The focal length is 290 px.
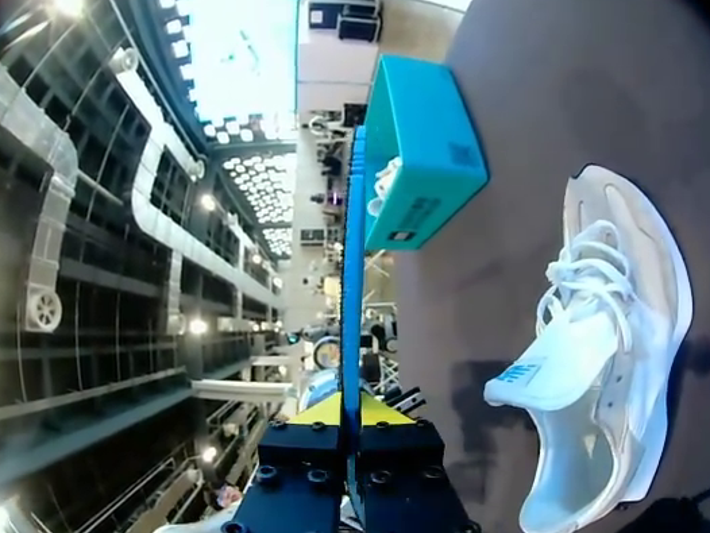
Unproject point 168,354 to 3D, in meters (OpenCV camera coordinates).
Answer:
(-4.706, 2.105, 5.762)

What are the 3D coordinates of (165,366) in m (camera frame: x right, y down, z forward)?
(-4.718, 2.376, 5.579)

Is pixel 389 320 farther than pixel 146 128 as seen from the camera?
No

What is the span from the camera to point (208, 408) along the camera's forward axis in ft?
21.730

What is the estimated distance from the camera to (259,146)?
283.89 inches

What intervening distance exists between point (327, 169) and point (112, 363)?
7013 millimetres

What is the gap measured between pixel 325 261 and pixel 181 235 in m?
3.871

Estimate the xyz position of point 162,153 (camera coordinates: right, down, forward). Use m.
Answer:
(-4.374, -2.714, 5.066)

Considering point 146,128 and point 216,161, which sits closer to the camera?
point 146,128

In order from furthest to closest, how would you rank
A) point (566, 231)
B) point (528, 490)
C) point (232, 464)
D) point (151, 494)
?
point (232, 464) → point (151, 494) → point (528, 490) → point (566, 231)

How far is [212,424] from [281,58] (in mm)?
8833

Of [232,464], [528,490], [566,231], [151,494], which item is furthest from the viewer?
[232,464]

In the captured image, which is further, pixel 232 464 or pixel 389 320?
pixel 232 464

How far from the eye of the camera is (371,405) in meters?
0.086

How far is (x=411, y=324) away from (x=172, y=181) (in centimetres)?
713.2

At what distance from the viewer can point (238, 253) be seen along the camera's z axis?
8060mm

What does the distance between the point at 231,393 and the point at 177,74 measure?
7816 millimetres

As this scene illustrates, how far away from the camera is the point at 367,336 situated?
3.794 metres

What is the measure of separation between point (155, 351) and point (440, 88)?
725.4 cm

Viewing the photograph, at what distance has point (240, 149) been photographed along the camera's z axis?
23.616ft

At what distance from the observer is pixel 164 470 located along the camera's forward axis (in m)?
4.331

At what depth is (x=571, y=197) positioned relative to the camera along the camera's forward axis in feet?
0.578

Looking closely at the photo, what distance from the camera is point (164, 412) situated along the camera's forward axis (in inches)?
194.13
